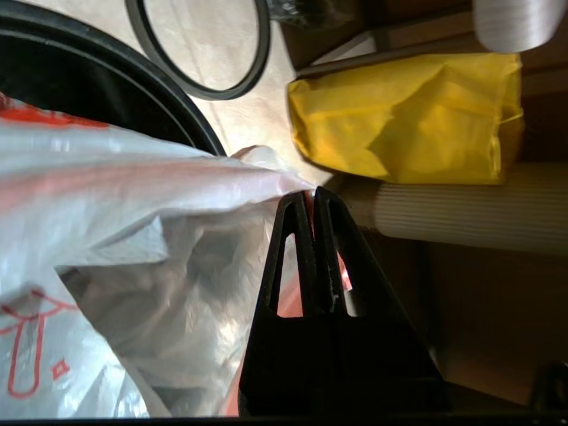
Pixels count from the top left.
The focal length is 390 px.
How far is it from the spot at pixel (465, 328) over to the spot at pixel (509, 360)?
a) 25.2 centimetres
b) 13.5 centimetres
b)

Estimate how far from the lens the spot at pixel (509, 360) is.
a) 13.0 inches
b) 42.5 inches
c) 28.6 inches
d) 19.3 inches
b)

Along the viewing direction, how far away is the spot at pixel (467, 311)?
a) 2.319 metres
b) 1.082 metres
b)

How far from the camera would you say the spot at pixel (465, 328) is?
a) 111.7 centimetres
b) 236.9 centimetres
a)

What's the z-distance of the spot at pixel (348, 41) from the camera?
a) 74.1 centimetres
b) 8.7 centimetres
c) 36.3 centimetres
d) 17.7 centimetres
a)

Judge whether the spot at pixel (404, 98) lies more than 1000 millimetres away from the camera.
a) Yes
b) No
b)

